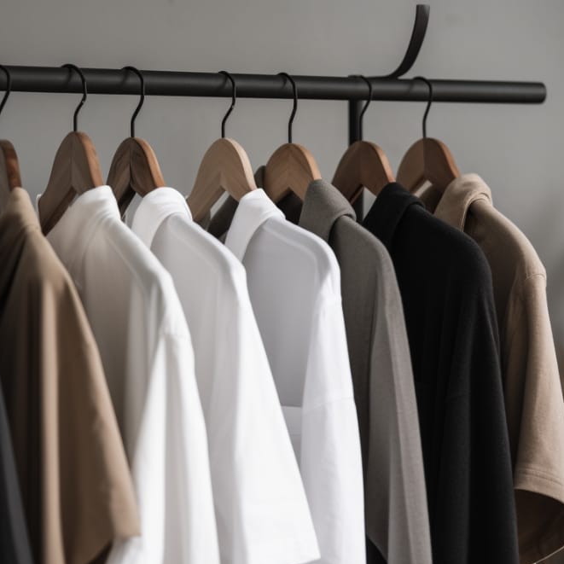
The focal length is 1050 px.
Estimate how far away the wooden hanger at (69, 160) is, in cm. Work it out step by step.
Opposite edges: (79, 67), (47, 236)
True size ≈ 21.7 cm
Size in pixels = √((79 − 47)² + (236 − 67)²) = 172 px
Depth = focal length × true size / size in pixels = 1050 × 21.7 / 172 = 132.5 cm
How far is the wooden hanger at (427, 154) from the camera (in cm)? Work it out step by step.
Opposite edges: (432, 81), (412, 193)
True size ≈ 15.8 cm
Size in pixels = √((432 − 412)² + (193 − 81)²) = 114 px
Depth = focal length × true size / size in pixels = 1050 × 15.8 / 114 = 145.5 cm
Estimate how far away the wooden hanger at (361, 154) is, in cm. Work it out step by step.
Opposite edges: (372, 79), (343, 195)
True size ≈ 16.3 cm
Size in pixels = √((372 − 343)² + (195 − 79)²) = 120 px
Depth = focal length × true size / size in pixels = 1050 × 16.3 / 120 = 142.6 cm
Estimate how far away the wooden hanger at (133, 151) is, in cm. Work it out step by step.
Opposite edges: (123, 68), (146, 195)
True size ≈ 16.4 cm
Size in pixels = √((146 − 123)² + (195 − 68)²) = 129 px
Depth = focal length × true size / size in pixels = 1050 × 16.4 / 129 = 133.5 cm
